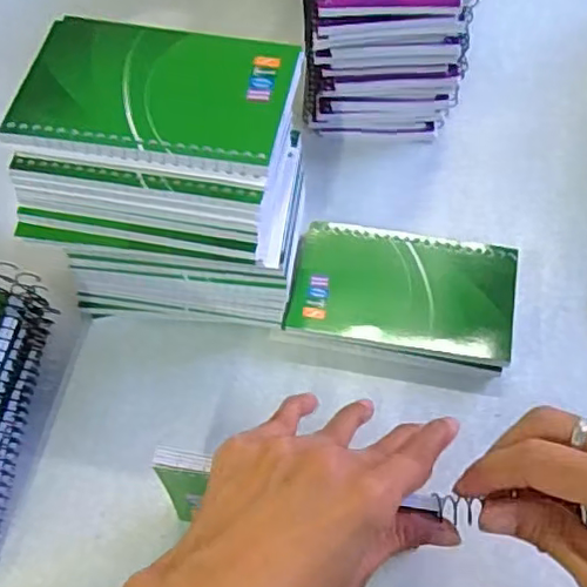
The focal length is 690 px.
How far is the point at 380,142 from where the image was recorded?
505 mm

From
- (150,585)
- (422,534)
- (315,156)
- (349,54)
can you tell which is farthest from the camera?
(315,156)

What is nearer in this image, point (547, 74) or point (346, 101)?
point (346, 101)

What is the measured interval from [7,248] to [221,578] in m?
0.32

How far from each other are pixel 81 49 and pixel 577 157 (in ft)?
1.09

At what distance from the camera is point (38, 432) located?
1.317 feet

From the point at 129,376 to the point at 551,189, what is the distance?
0.30 metres

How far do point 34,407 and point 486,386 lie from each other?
268 mm

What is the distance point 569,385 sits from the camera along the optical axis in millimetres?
403

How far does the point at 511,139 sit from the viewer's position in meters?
0.50

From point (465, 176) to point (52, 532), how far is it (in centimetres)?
35.1

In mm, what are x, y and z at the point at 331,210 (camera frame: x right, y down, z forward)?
(25, -55, 470)

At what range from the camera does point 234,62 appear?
345 millimetres

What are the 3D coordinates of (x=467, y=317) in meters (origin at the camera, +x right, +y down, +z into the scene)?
(0.103, 0.015, 0.411)

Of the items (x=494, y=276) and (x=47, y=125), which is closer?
(x=47, y=125)

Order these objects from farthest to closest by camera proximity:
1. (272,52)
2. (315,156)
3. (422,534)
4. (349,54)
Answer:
(315,156)
(349,54)
(272,52)
(422,534)

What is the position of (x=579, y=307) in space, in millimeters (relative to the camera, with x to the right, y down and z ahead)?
(175, 9, 430)

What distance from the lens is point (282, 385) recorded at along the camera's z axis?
40.8 centimetres

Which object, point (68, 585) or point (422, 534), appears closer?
point (422, 534)

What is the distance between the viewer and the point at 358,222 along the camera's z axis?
1.529 feet

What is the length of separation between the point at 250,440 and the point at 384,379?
141 millimetres

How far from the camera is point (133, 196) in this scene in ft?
1.12

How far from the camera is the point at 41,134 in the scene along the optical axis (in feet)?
1.05
